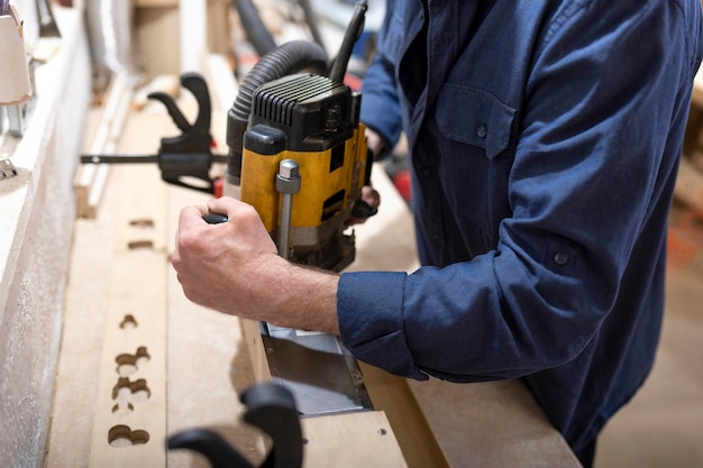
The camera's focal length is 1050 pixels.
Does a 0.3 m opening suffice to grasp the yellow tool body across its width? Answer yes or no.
yes
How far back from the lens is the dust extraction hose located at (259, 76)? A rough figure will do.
1.3 m
